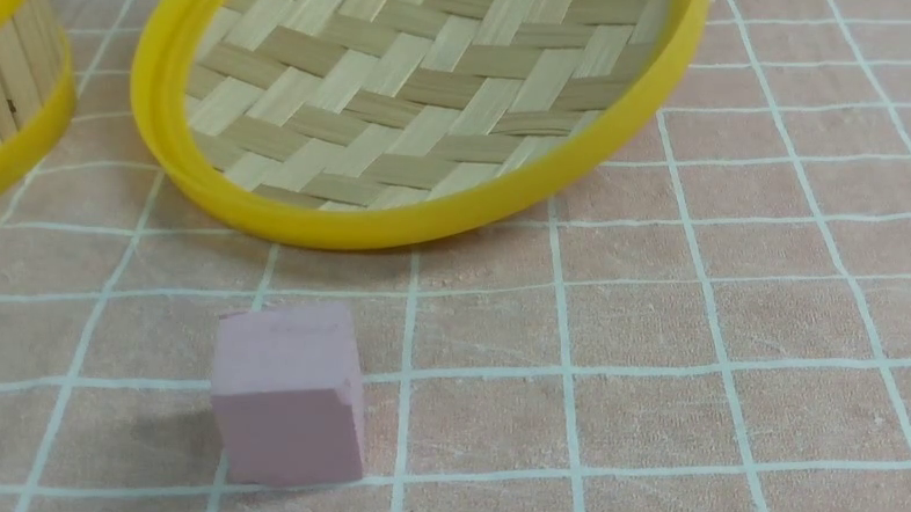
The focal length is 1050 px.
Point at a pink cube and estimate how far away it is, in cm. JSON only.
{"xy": [289, 377], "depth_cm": 26.5}
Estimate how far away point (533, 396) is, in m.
0.31
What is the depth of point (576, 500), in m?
0.28
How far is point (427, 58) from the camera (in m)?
0.42
